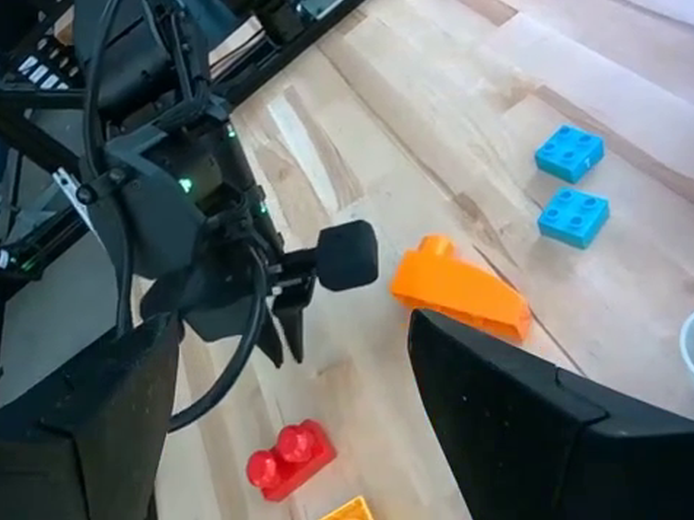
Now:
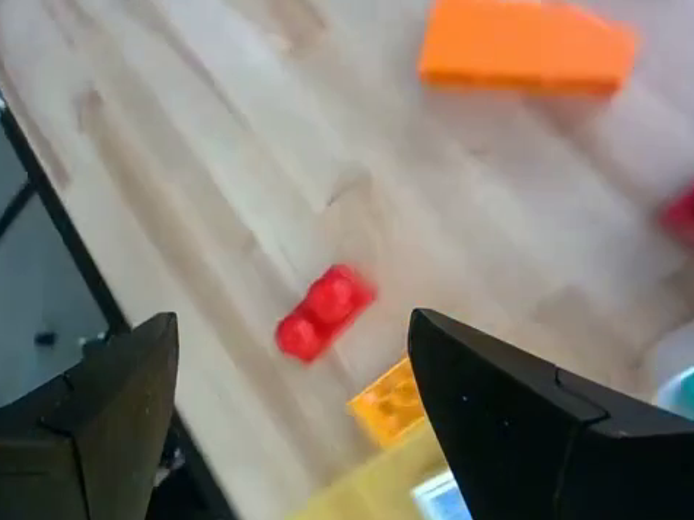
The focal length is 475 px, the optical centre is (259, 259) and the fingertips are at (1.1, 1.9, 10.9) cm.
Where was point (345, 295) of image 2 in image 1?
[306, 444]
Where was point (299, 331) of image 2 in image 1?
[264, 465]
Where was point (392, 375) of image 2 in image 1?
[344, 509]
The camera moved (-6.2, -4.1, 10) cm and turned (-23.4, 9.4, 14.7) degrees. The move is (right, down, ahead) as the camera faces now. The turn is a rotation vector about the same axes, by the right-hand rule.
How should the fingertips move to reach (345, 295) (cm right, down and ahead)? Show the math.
Same point in image 1: (306, 444)
Lens distortion: small
With the camera's turn undone = (306, 444) rotated by (23.4, -9.4, -14.7) degrees = (245, 236)
Shift in x = 245 - 345 = -100 px
Pixels from centre = 245 - 259 = -14 px
Depth = (focal length · move right - pixels from centre · move ahead) / shift = (475 · (-6.2) - (-14) · 10) / (-100) = (-2945 - (-140)) / (-100) = -2805 / (-100) = 28.1 cm
Right of the camera = (x - centre x) · depth / focal length = (345 - 259) · 28.1 / 475 = 5.1 cm
Down from the camera = (y - centre y) · depth / focal length = (295 - 259) · 28.1 / 475 = 2.1 cm
Offset = (right, down, depth) - fingertips = (5.1, 2.1, 28.1) - (1.1, 1.9, 10.9) = (4.0, 0.2, 17.2) cm
Between the fingers? no
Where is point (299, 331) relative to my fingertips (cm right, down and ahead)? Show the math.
Same point in image 1: (264, 465)
Lens distortion: small
With the camera's turn undone = (264, 465) rotated by (23.4, -9.4, -14.7) degrees = (213, 264)
Shift in x = 213 - 299 = -86 px
Pixels from centre = 213 - 259 = -46 px
Depth = (focal length · move right - pixels from centre · move ahead) / shift = (475 · (-6.2) - (-46) · 10) / (-86) = (-2945 - (-460)) / (-86) = -2485 / (-86) = 28.9 cm
Right of the camera = (x - centre x) · depth / focal length = (299 - 259) · 28.9 / 475 = 2.4 cm
Down from the camera = (y - centre y) · depth / focal length = (331 - 259) · 28.9 / 475 = 4.4 cm
Offset = (right, down, depth) - fingertips = (2.4, 4.4, 28.9) - (1.1, 1.9, 10.9) = (1.3, 2.5, 18.0) cm
Between the fingers? no
